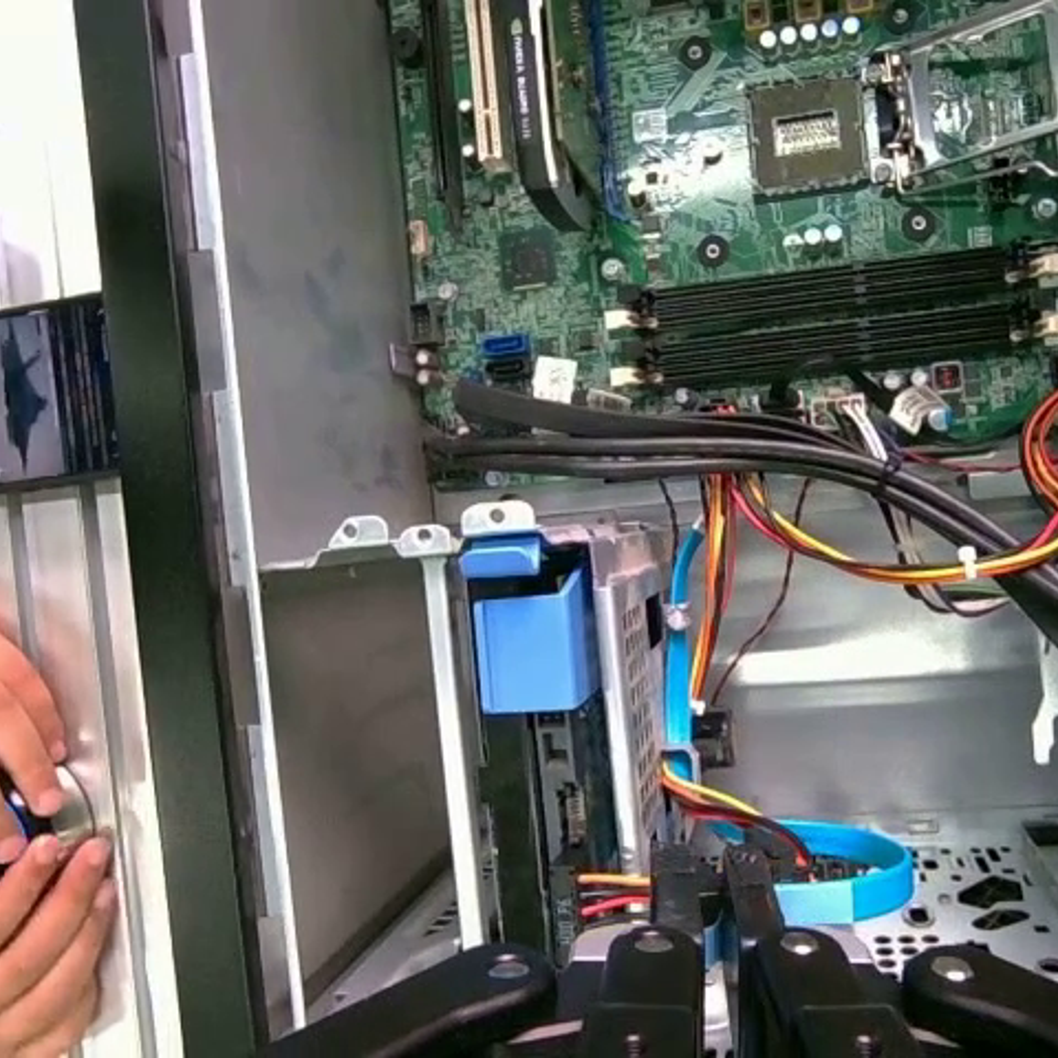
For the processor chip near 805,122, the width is 4 cm.
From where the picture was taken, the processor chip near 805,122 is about 32 cm away.
